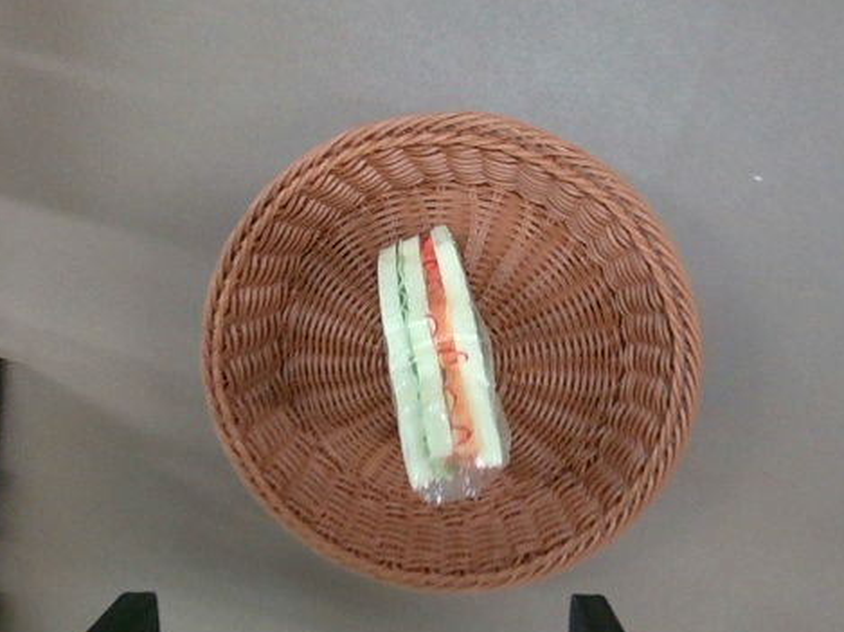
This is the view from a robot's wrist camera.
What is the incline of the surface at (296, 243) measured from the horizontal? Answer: Around 61 deg.
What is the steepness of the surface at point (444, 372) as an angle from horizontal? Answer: Around 41 deg.
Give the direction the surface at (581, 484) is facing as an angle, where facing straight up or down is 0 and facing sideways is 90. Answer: Around 58 deg.
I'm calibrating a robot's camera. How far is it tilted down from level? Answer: Around 75 deg.
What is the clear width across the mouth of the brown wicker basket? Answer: Around 27.3 cm.
